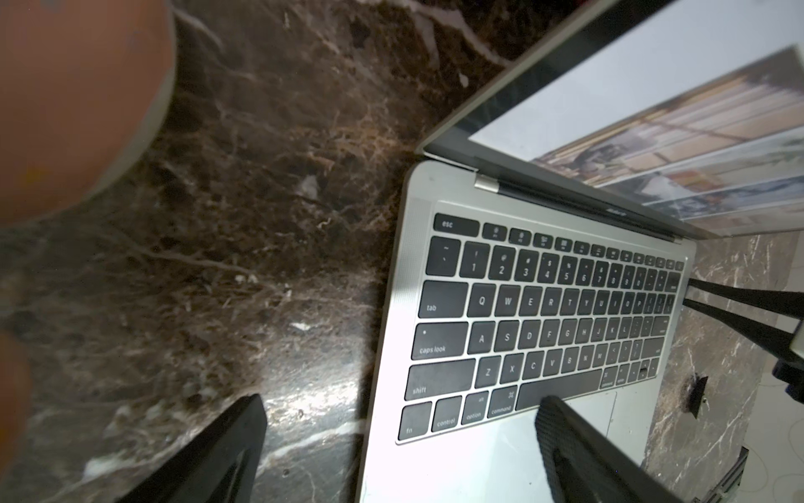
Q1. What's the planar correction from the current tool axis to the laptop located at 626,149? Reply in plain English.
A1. 8.4 cm right and 7.3 cm up, then it's aligned.

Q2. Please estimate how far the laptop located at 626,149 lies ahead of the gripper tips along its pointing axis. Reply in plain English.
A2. 4.6 cm in the pointing direction.

